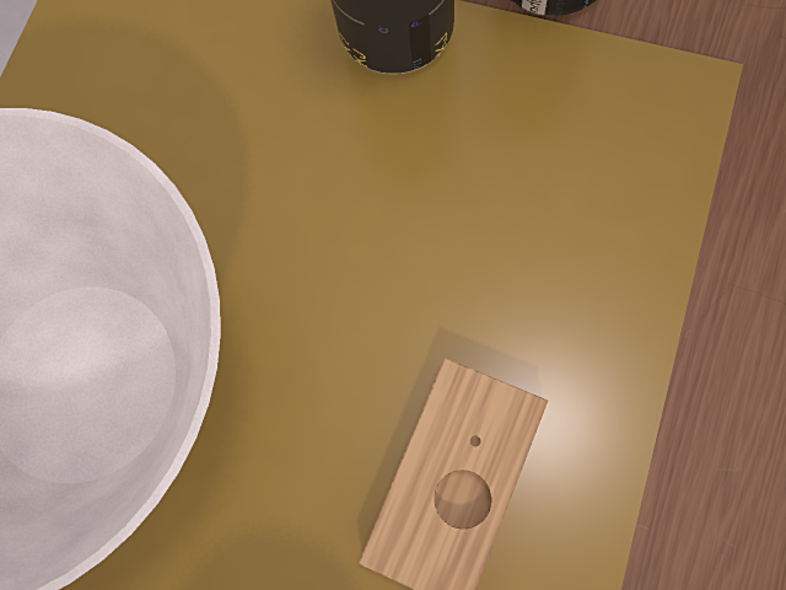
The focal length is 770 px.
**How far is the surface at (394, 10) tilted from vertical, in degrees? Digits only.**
0

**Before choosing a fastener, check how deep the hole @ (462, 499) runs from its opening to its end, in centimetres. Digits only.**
1

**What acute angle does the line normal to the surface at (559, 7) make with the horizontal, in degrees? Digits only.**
0

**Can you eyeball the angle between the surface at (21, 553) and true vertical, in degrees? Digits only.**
26

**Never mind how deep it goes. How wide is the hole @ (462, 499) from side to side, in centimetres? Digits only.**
2

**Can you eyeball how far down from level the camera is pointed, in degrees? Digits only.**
74

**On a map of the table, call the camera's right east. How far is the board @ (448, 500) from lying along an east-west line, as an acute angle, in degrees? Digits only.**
67

